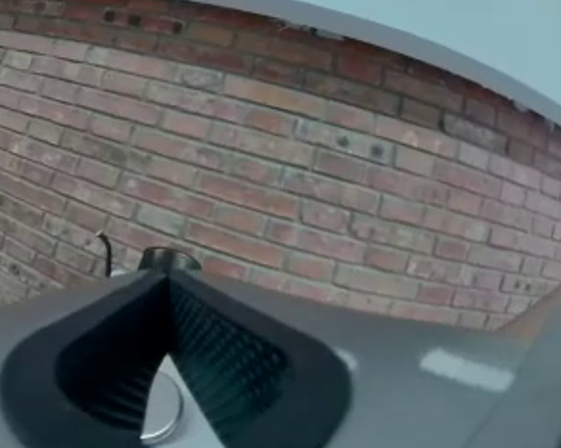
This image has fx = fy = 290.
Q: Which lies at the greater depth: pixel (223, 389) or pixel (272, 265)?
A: pixel (272, 265)
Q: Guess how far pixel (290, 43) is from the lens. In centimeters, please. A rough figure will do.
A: 60
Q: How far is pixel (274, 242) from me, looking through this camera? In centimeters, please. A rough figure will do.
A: 69
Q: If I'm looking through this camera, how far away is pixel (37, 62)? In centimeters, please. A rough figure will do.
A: 48
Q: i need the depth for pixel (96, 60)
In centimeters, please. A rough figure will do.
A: 52
